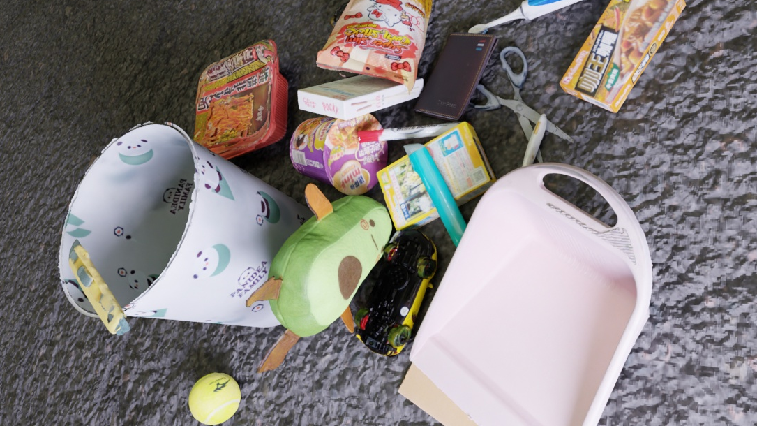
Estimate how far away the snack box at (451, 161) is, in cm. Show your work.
Edge pixels: (387, 206), (483, 150)
True span across the view ≈ 14.1 cm
Span in pixels = √((483 − 387)² + (206 − 150)²) = 111 px
Focal length ≈ 640 px
Distance = focal length × true span ÷ span in pixels = 640 × 14.1 ÷ 111 = 81.3 cm
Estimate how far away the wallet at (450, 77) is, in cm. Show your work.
Edge pixels: (475, 33), (436, 117)
True span across the view ≈ 12.2 cm
Span in pixels = √((475 − 436)² + (117 − 33)²) = 93 px
Distance = focal length × true span ÷ span in pixels = 640 × 12.2 ÷ 93 = 84.0 cm
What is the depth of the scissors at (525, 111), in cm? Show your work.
Edge pixels: (514, 46), (569, 142)
True span across the view ≈ 13.7 cm
Span in pixels = √((569 − 514)² + (142 − 46)²) = 111 px
Distance = focal length × true span ÷ span in pixels = 640 × 13.7 ÷ 111 = 79.0 cm
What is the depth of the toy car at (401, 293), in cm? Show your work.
Edge pixels: (417, 230), (370, 350)
True span across the view ≈ 15.6 cm
Span in pixels = √((417 − 370)² + (350 − 230)²) = 129 px
Distance = focal length × true span ÷ span in pixels = 640 × 15.6 ÷ 129 = 77.4 cm
